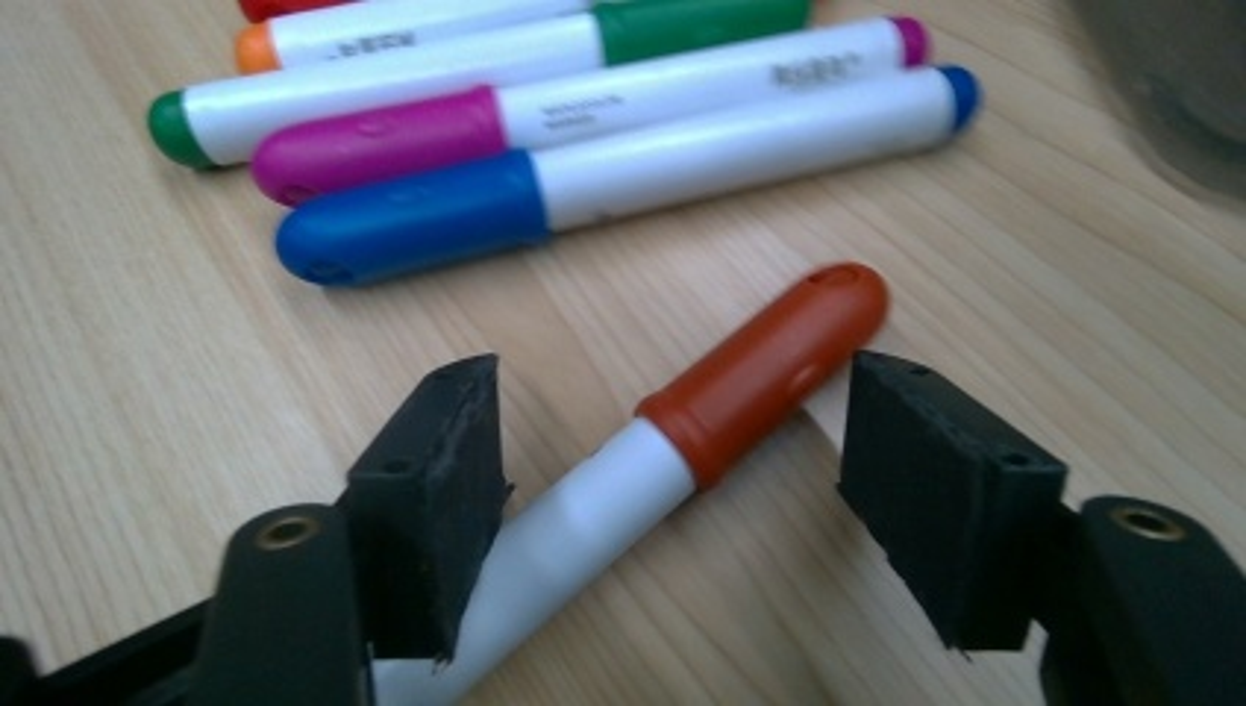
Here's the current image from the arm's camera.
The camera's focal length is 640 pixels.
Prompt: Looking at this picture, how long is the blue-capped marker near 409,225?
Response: 13 centimeters

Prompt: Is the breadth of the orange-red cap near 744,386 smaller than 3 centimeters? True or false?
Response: True

